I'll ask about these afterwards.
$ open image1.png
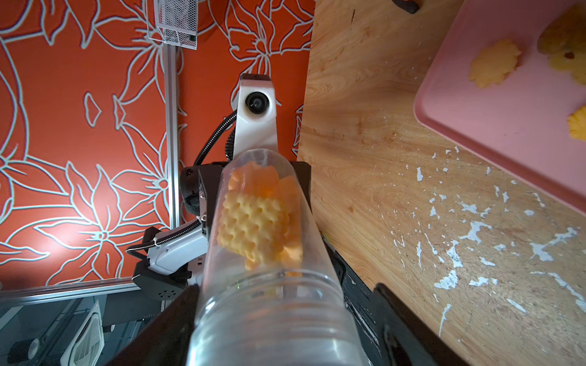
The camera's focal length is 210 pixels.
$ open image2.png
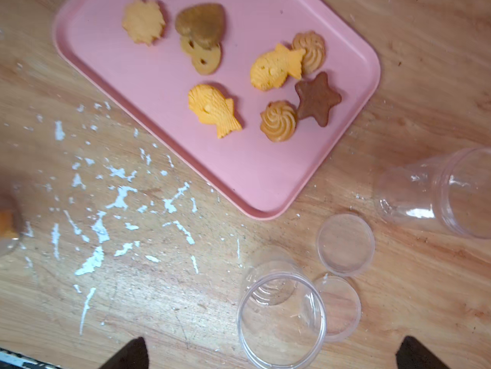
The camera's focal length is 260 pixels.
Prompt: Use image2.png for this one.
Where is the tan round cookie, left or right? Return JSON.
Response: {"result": "left"}

